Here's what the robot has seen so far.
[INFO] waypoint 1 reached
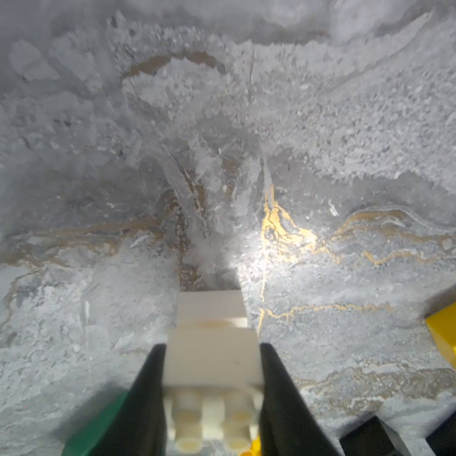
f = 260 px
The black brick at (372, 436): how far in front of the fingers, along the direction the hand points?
0.025 meters

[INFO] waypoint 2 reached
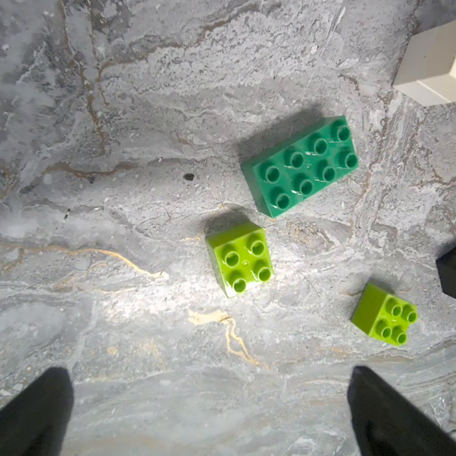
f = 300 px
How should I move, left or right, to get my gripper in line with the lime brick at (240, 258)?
right

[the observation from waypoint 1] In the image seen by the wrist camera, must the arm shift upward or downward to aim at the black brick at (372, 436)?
down

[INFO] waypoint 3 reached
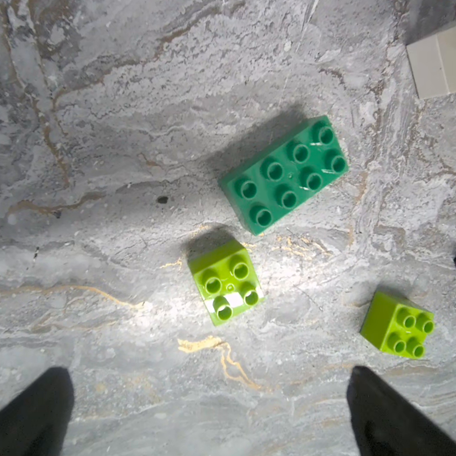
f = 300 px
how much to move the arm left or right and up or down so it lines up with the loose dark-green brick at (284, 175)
right 0.036 meters, up 0.039 meters

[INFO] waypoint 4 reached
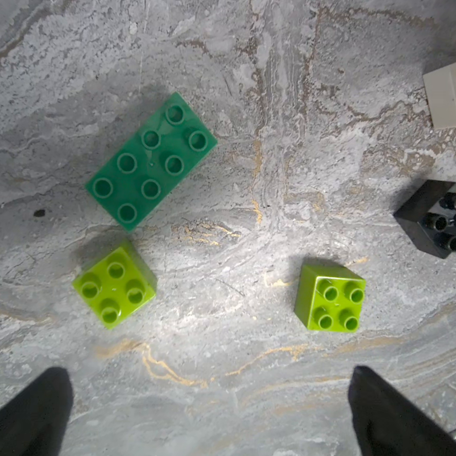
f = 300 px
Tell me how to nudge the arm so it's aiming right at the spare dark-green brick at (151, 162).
left 0.029 meters, up 0.045 meters

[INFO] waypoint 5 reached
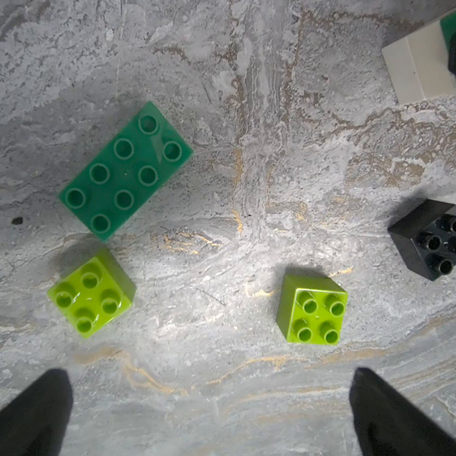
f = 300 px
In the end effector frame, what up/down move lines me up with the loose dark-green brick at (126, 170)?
up 0.041 meters

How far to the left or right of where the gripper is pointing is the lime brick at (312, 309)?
right 0.056 meters

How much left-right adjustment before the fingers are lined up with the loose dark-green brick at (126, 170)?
left 0.042 meters

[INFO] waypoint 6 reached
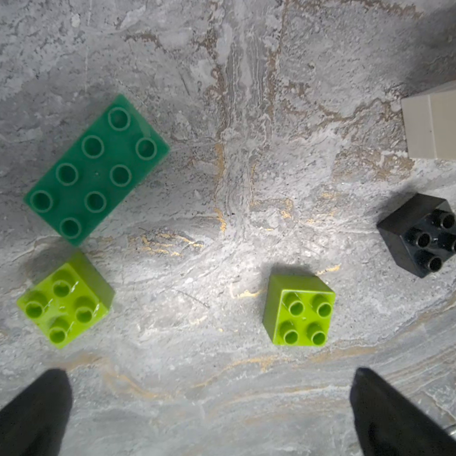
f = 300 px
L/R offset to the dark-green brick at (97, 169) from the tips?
left 0.052 meters

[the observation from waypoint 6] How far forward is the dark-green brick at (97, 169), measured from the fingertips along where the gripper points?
0.069 meters

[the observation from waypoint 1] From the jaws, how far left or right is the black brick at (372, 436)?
right 0.100 meters

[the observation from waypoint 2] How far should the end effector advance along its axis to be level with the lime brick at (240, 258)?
0.078 meters

